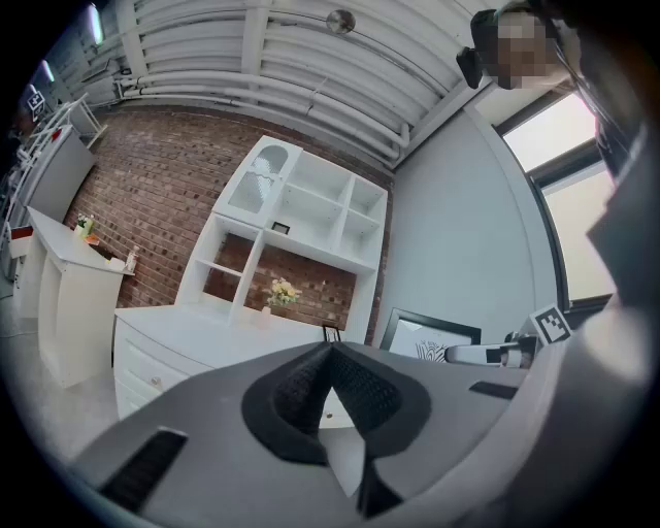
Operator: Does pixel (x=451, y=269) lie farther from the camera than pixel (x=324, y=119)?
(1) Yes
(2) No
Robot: (2)
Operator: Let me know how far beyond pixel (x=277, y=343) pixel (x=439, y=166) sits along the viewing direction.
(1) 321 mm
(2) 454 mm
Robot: (2)
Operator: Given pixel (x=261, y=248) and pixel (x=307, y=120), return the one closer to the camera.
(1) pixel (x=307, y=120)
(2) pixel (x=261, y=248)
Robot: (2)
